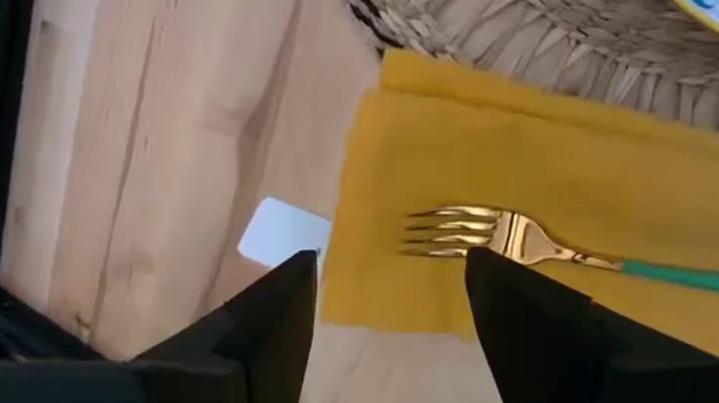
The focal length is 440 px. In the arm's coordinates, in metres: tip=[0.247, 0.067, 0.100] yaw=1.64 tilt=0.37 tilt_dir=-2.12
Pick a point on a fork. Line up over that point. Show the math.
Fork: pixel (452, 228)
Spot straight below the gripper: (441, 206)
Gap right in the image ≈ 0.005 m
Gap up in the image ≈ -0.010 m
Image right, in the arm's axes = (cos(yaw), sin(yaw)) = (cos(1.64), sin(1.64)) = (-0.069, 0.998)
Image up, in the arm's axes = (-sin(yaw), cos(yaw)) = (-0.998, -0.069)
Move = gap right * image right + gap up * image up = 0.005 * (-0.069, 0.998) + (-0.010) * (-0.998, -0.069) = (0.010, 0.006) m
Goal = tip + move = (0.247, 0.067) + (0.010, 0.006) = (0.257, 0.073) m
Distance to move = sqrt(0.010^2 + 0.006^2) = 0.012 m
Lined up before the move (within 0.02 m)? 0.012 < 0.02, so yes
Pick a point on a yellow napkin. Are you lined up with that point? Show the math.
Yellow napkin: pixel (653, 192)
Spot straight below the gripper: (441, 206)
Gap right in the image ≈ 0.082 m
Gap up in the image ≈ 0.009 m
Image right, in the arm's axes = (cos(yaw), sin(yaw)) = (cos(1.64), sin(1.64)) = (-0.069, 0.998)
Image up, in the arm's axes = (-sin(yaw), cos(yaw)) = (-0.998, -0.069)
Move = gap right * image right + gap up * image up = 0.082 * (-0.069, 0.998) + 0.009 * (-0.998, -0.069) = (-0.015, 0.081) m
Goal = tip + move = (0.247, 0.067) + (-0.015, 0.081) = (0.232, 0.148) m
Distance to move = sqrt((-0.015)^2 + 0.081^2) = 0.082 m
Lined up (within 0.02 m)? 0.082 >= 0.02, so no
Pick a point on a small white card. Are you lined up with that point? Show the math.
Small white card: pixel (288, 229)
Spot straight below the gripper: (441, 206)
Gap right in the image ≈ -0.087 m
Gap up in the image ≈ -0.021 m
Image right, in the arm's axes = (cos(yaw), sin(yaw)) = (cos(1.64), sin(1.64)) = (-0.069, 0.998)
Image up, in the arm's axes = (-sin(yaw), cos(yaw)) = (-0.998, -0.069)
Move = gap right * image right + gap up * image up = -0.087 * (-0.069, 0.998) + (-0.021) * (-0.998, -0.069) = (0.027, -0.085) m
Goal = tip + move = (0.247, 0.067) + (0.027, -0.085) = (0.274, -0.018) m
Distance to move = sqrt(0.027^2 + (-0.085)^2) = 0.089 m
Lined up (within 0.02 m)? 0.089 >= 0.02, so no
